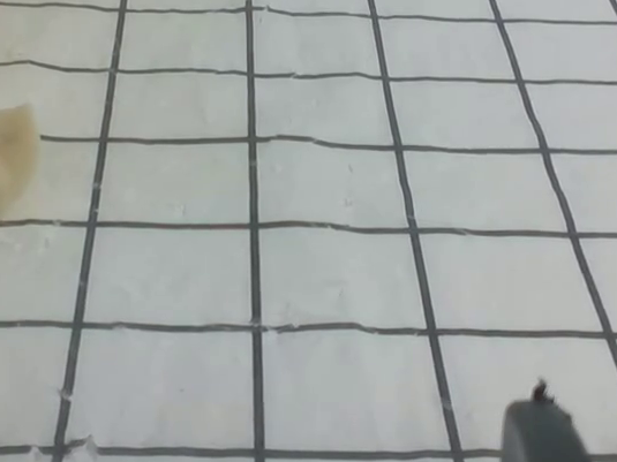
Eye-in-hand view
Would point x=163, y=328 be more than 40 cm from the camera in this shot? No.
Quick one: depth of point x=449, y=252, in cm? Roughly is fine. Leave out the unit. 31
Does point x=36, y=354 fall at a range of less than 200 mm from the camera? No.
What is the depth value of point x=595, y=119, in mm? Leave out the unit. 364
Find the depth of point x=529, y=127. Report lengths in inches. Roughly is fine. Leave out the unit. 14
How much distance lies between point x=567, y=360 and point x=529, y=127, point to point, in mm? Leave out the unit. 103
